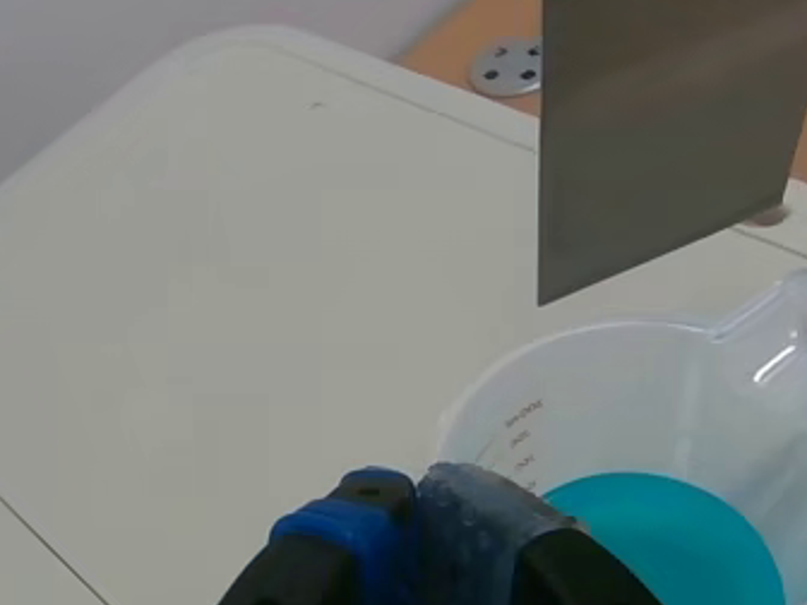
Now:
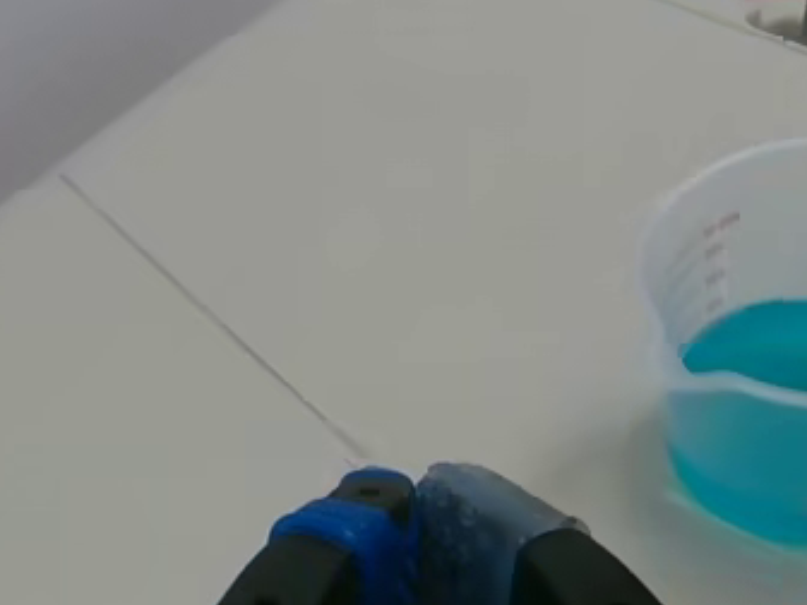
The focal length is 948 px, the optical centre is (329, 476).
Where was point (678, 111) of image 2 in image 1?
[485, 245]
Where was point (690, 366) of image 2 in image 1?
hidden
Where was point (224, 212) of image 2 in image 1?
[11, 372]
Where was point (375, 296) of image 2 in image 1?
[176, 468]
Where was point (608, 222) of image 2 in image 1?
[420, 373]
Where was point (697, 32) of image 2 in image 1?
[500, 157]
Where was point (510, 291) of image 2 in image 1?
[320, 458]
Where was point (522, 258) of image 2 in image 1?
[332, 418]
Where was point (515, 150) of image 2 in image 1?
[320, 292]
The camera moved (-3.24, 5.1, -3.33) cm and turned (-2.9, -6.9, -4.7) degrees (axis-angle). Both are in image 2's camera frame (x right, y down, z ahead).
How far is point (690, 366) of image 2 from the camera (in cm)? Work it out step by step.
Same point in image 1: hidden, so can't triangulate
Depth ≈ 29.5 cm
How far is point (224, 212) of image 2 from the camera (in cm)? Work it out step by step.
Same point in image 1: (11, 372)
Lens distortion: small
With the camera's turn undone = (11, 372) rotated by (2.9, 6.9, 4.7) degrees = (143, 307)
Shift in y = 307 − 212 = 95 px
Pixels from centre = 307 − 476 = -169 px
Depth = (focal length × move down − pixels from centre × move ahead) / shift = (948 × 5.1 − (-169) × (-3.33)) / 95 = (4834.8 − 562.77) / 95 = 4272.03 / 95 = 45.0 cm
